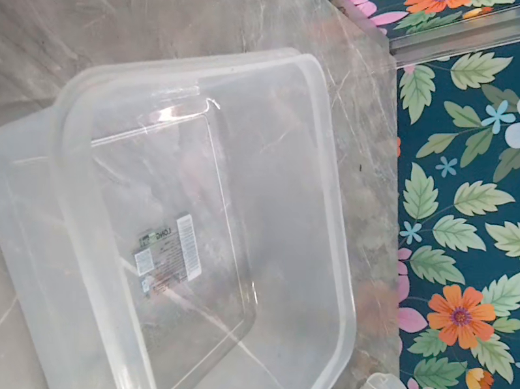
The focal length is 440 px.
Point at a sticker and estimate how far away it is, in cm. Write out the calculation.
Position in the image: (167, 257)
Endpoints: (157, 229), (177, 282)
Span in the image = √((177 - 157)² + (282 - 229)²) = 57 px
Actual span ≈ 3.1 cm
Depth = focal length × actual span / span in the image = 440 × 3.1 / 57 = 23.9 cm
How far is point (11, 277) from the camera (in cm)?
17.3
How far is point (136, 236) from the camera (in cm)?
22.6
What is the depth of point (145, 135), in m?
0.23
